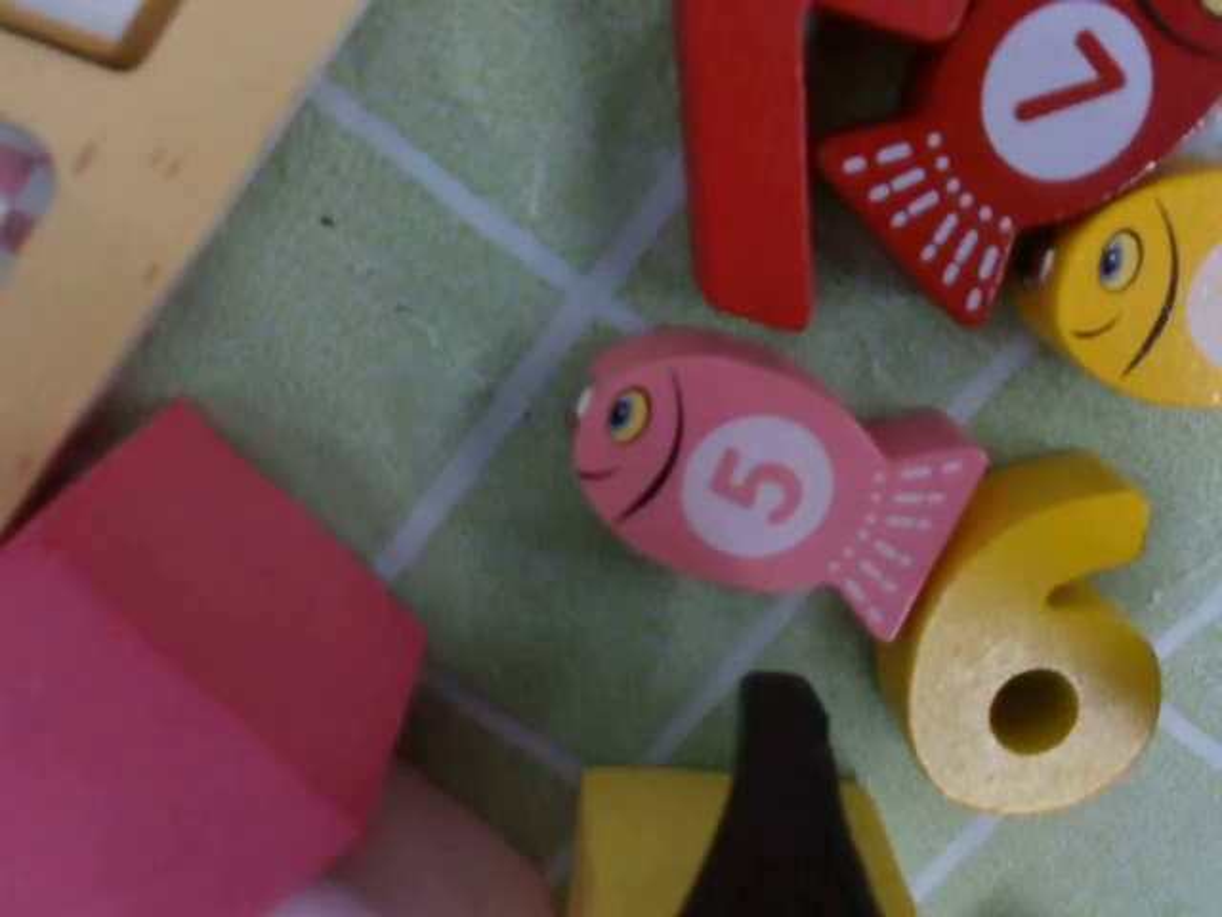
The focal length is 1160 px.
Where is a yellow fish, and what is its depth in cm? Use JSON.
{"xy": [1137, 287], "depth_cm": 10.8}
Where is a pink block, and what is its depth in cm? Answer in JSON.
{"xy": [172, 671], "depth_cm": 9.3}
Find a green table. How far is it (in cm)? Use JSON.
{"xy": [516, 193], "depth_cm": 11.7}
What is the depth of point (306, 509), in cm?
12.5
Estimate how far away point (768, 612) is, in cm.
13.2
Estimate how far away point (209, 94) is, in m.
0.107
